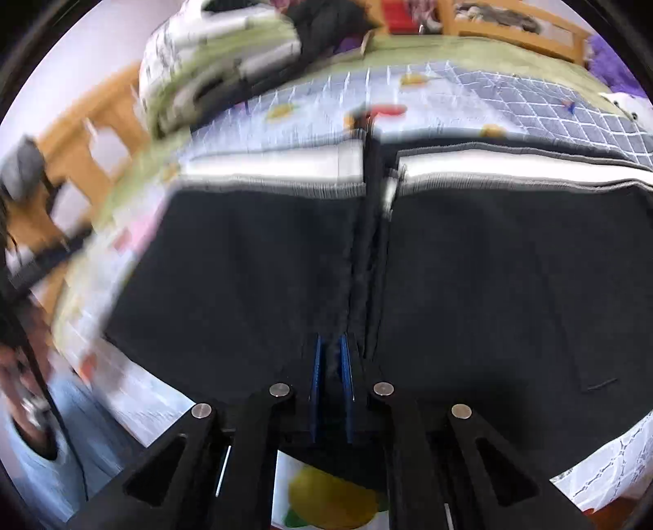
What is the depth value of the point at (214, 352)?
About 0.156 m.

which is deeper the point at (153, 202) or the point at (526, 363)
The point at (153, 202) is farther.

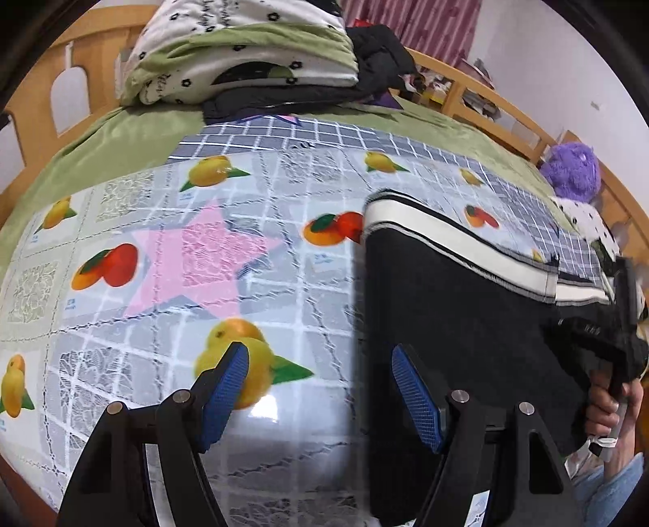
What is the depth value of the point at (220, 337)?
About 0.159 m.

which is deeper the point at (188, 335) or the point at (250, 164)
The point at (250, 164) is farther.

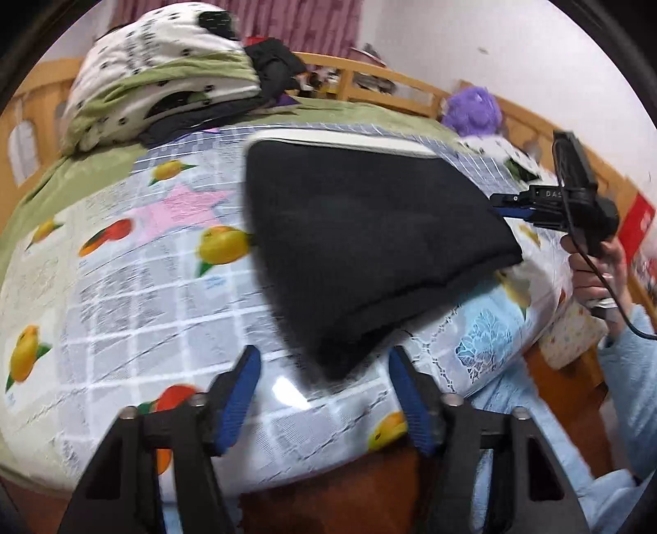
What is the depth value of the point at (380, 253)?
About 0.174 m.

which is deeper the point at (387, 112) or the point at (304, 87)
The point at (304, 87) is farther.

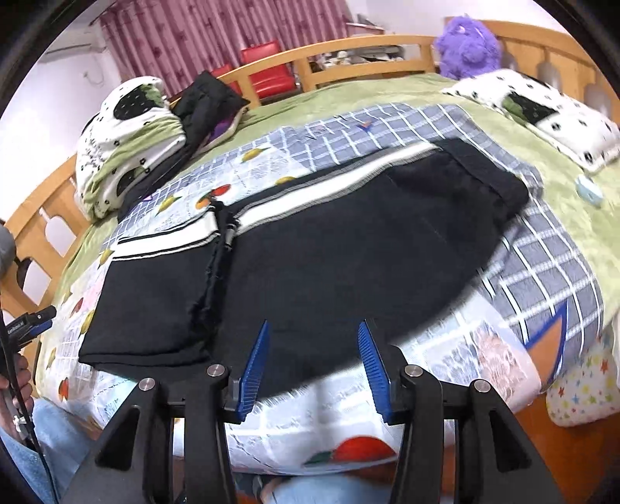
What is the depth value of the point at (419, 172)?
About 0.236 m.

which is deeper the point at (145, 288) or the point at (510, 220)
The point at (145, 288) is farther.

